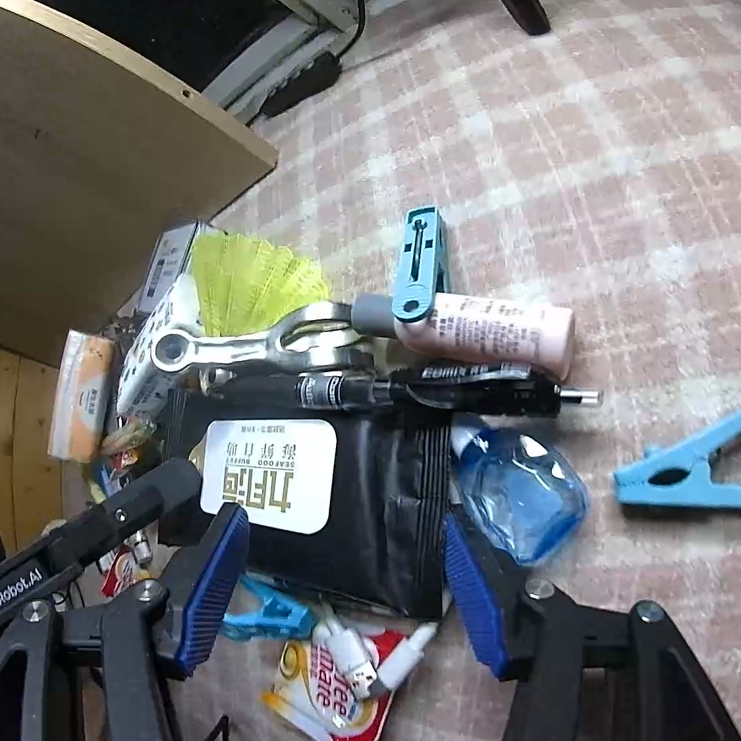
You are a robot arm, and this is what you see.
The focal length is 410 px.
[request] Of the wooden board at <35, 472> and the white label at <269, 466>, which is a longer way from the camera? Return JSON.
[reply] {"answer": "wooden board"}
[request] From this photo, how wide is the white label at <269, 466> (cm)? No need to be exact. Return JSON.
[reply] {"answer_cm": 4}
